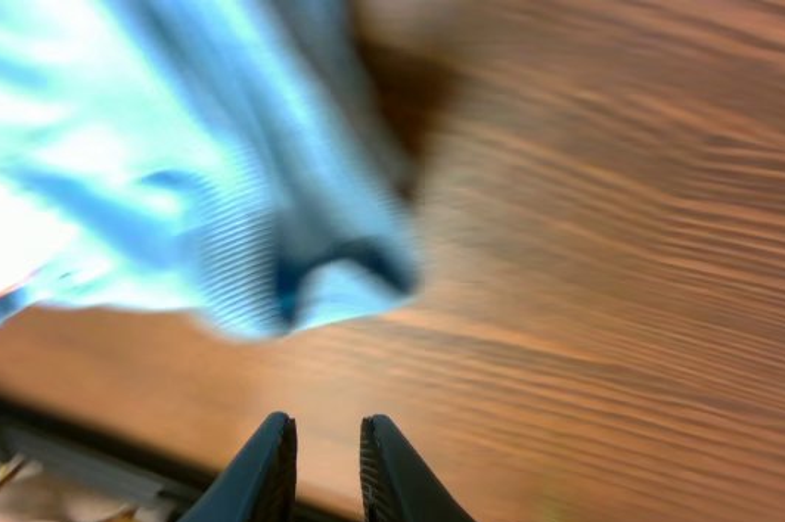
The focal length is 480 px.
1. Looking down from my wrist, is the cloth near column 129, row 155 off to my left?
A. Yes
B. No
A
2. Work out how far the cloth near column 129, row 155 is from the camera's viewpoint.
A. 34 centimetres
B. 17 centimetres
B
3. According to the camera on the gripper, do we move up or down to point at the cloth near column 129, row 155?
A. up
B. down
A
